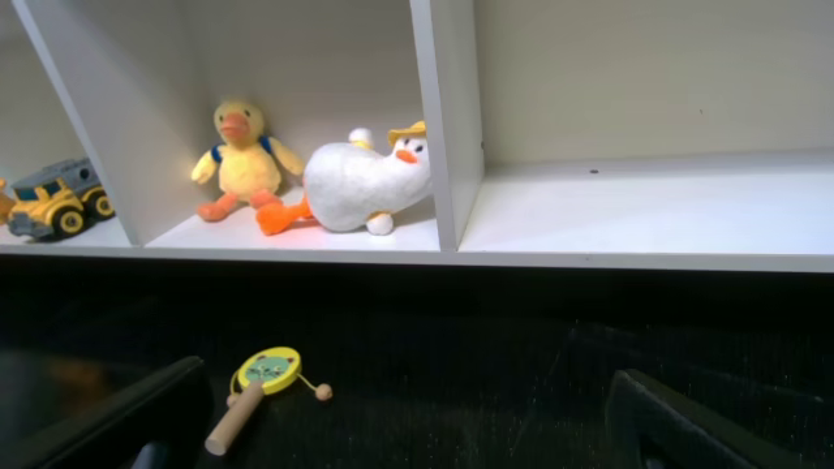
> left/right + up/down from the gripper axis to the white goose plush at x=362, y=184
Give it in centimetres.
left: 4.7 cm / down: 5.2 cm
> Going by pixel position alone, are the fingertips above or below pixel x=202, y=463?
above
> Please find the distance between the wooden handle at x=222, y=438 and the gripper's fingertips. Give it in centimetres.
25.1 cm
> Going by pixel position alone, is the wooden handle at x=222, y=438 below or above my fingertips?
below
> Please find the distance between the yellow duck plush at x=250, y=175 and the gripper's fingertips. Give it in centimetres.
41.2 cm
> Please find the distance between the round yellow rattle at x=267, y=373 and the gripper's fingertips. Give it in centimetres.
28.3 cm
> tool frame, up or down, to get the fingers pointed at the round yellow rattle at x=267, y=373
down
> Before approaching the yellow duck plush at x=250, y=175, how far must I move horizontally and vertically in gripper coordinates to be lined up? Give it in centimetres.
left: 18.3 cm / down: 8.3 cm
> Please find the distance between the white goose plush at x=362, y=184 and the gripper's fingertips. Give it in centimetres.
26.2 cm
